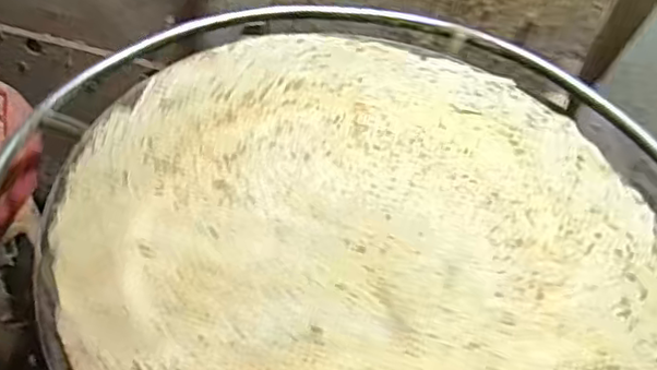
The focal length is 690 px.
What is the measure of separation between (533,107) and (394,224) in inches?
10.50

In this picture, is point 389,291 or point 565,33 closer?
point 389,291

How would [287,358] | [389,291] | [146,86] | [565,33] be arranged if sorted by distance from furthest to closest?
[565,33]
[146,86]
[389,291]
[287,358]

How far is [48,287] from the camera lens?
611 mm

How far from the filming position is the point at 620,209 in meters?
0.79

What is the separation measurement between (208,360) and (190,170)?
8.71 inches

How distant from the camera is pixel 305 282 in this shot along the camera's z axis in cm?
67.1

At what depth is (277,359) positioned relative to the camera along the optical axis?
1.966ft

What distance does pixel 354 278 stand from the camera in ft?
2.24

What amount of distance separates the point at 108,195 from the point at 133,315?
0.465 ft

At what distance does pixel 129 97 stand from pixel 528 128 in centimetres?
47.3

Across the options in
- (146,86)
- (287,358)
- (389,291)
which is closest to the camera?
(287,358)

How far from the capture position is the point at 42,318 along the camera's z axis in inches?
23.57

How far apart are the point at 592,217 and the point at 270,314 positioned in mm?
368

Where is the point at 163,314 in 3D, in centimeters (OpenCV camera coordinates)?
(-15.6, 12.2, 62.2)

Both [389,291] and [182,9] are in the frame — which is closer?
[389,291]

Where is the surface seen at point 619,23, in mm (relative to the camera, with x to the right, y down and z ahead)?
(379, -214, 1004)

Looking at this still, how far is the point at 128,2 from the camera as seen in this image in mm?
1197

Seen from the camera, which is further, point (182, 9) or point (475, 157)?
point (182, 9)

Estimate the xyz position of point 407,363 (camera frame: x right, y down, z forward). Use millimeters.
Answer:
(64, 153, 597)

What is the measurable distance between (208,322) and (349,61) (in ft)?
1.31

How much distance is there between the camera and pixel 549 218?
0.77 metres

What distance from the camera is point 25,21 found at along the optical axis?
1225mm
